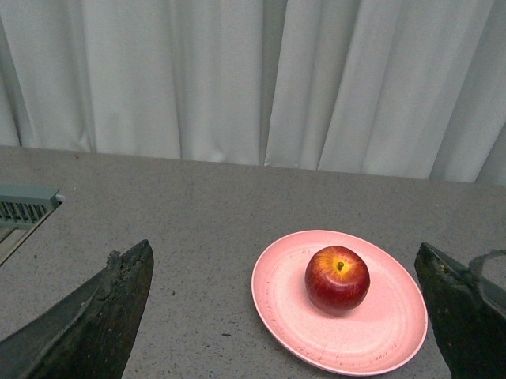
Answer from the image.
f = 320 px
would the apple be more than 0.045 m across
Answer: yes
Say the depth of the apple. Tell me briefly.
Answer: Its depth is about 0.376 m.
